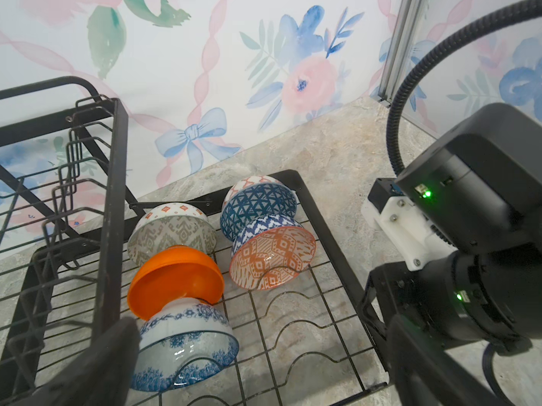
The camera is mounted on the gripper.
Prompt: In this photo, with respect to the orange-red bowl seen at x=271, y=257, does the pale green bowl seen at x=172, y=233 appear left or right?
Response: left

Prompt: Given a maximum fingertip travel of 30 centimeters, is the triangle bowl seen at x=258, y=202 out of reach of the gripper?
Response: no

